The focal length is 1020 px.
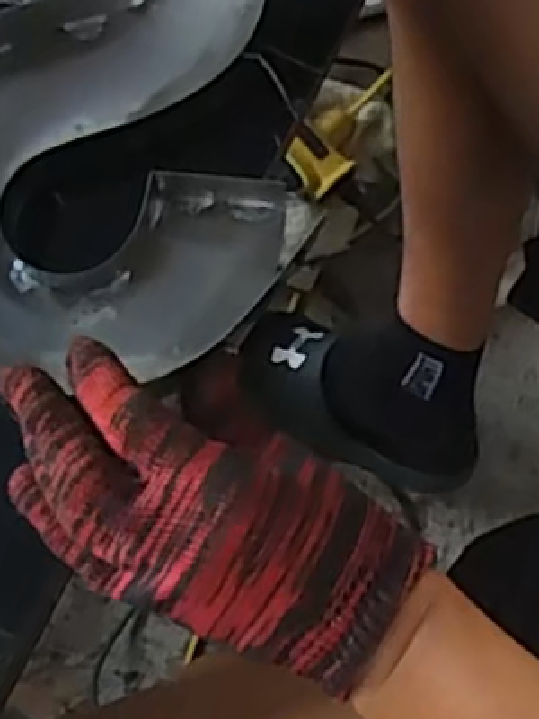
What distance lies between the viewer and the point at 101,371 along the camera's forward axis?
1.234 feet

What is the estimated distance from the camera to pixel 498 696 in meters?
0.360

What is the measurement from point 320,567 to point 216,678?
0.386 ft

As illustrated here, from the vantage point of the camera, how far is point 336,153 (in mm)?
887

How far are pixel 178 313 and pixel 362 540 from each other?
4.76 inches

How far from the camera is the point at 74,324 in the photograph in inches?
16.46

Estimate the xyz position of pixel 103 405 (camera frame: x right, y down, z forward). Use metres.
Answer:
(-0.060, 0.017, 0.369)

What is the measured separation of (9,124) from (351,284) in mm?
652

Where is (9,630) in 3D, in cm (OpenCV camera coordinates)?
(-10.1, 10.5, 39.3)

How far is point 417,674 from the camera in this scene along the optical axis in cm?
36.9

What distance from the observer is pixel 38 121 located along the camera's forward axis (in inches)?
17.33

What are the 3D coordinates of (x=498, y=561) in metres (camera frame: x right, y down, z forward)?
(0.130, 0.115, 0.585)

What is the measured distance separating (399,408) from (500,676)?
22.38 inches

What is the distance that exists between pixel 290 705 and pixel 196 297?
177 millimetres

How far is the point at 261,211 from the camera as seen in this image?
0.430 m

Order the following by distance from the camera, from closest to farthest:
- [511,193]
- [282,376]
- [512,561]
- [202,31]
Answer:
[202,31], [512,561], [511,193], [282,376]

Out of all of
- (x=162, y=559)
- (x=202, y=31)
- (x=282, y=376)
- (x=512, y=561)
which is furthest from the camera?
(x=282, y=376)

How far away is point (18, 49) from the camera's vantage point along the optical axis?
1.460 feet

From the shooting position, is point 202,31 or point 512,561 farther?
point 512,561

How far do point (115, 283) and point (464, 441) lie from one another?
1.898ft

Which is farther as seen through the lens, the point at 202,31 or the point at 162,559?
the point at 202,31

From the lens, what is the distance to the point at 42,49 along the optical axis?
1.461ft

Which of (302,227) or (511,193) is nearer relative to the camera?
(511,193)
